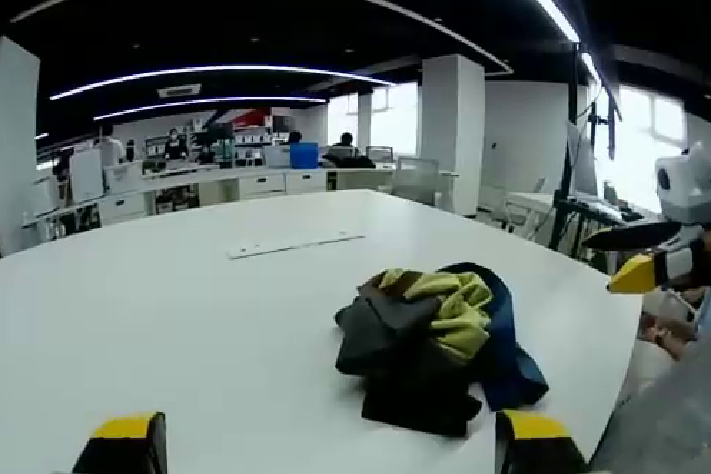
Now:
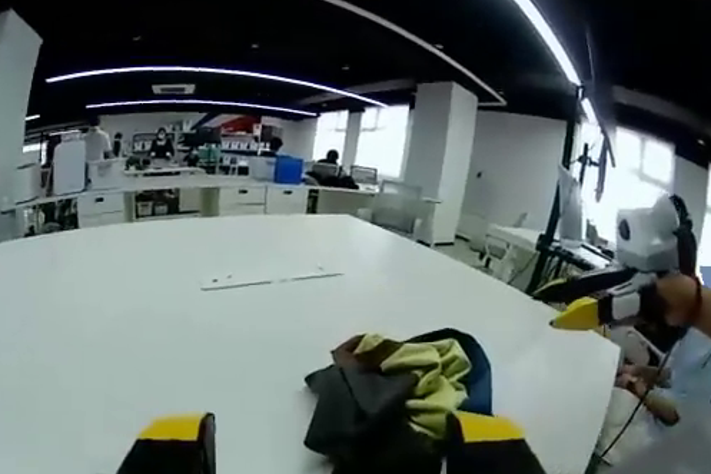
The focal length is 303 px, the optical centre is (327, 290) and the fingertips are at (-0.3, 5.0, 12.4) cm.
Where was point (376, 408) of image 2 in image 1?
[403, 325]
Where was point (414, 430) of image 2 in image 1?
[441, 348]
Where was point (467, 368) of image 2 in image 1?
[488, 297]
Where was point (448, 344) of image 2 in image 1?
[468, 276]
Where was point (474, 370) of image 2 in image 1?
[495, 298]
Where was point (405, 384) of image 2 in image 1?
[428, 308]
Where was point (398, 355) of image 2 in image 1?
[420, 282]
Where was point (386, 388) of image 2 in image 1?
[411, 312]
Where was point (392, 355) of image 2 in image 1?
[415, 283]
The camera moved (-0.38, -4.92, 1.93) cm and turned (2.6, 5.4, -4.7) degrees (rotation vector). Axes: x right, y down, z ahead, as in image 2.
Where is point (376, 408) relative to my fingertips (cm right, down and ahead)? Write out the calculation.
Same point in image 1: (403, 325)
Lens distortion: too large to triangulate
Depth ≈ 22.6 cm
Right of the camera ≈ 3.9 cm
Down from the camera ≈ 9.4 cm
Offset = (right, down, depth) − fingertips = (3.9, 9.4, 22.6) − (-0.3, 5.0, 12.4) = (4.2, 4.4, 10.2) cm
Between the fingers? no
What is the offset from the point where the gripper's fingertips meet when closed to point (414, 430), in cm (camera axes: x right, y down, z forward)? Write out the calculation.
Same point in image 1: (441, 348)
Lens distortion: too large to triangulate
Depth ≈ 22.3 cm
Right of the camera ≈ 7.1 cm
Down from the camera ≈ 11.5 cm
Offset = (right, down, depth) − fingertips = (7.1, 11.5, 22.3) − (-0.3, 5.0, 12.4) = (7.4, 6.5, 9.9) cm
Between the fingers? no
